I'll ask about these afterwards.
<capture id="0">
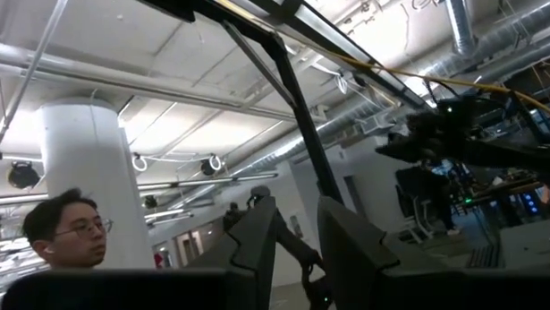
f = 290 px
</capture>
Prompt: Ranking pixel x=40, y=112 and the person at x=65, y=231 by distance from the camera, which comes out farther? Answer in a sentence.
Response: It's pixel x=40, y=112.

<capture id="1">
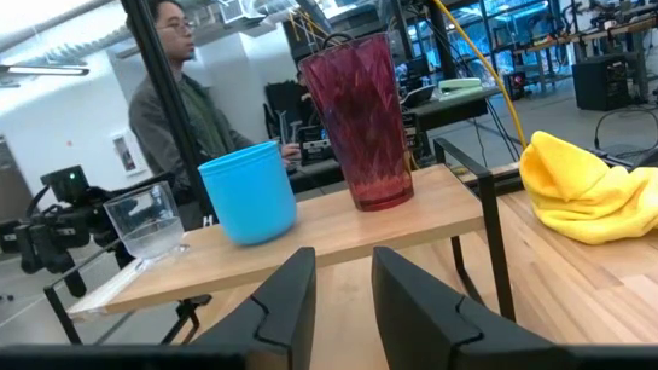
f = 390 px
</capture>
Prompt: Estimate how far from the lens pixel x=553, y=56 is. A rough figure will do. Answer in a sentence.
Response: That's 15 feet.

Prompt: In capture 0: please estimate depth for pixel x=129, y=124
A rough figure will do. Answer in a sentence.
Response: I'd say 12 feet.

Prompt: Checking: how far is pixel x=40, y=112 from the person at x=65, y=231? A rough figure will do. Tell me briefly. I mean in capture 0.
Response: About 8 feet, straight-line.

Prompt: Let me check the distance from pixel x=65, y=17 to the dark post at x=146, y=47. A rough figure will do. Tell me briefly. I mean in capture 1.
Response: Just about 15 feet.

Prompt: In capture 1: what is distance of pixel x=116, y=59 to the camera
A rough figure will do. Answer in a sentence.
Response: It's roughly 16 feet from the lens.

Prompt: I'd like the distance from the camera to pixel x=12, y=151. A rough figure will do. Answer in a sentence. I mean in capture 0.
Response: Its depth is about 10 feet.

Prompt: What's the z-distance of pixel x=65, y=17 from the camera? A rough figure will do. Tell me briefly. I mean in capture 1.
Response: Maybe 14 feet.

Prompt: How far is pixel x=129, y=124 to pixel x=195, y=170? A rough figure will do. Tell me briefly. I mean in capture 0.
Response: Best guess: 7 feet.

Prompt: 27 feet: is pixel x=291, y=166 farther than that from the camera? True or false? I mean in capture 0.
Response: false

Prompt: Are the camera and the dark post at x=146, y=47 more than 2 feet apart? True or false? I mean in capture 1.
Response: true

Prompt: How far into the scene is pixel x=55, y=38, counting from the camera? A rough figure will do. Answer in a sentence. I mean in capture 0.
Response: Pixel x=55, y=38 sits about 7 feet away.

